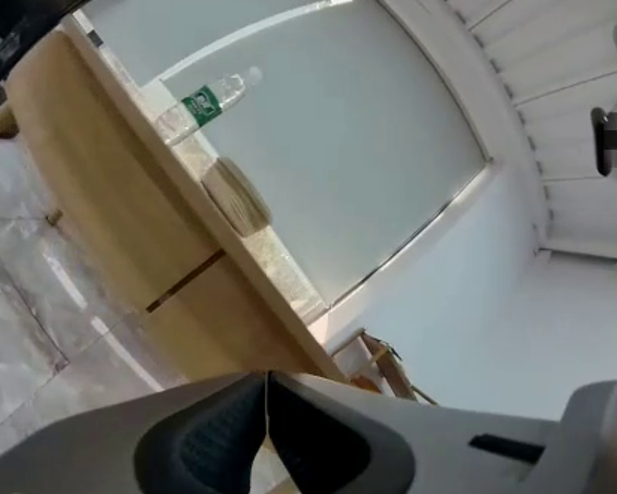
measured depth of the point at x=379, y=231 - 5 ft.
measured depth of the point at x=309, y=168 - 5 ft.
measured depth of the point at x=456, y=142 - 6 ft.
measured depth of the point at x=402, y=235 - 5 ft.
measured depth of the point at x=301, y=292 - 5 ft.
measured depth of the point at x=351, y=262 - 5 ft.
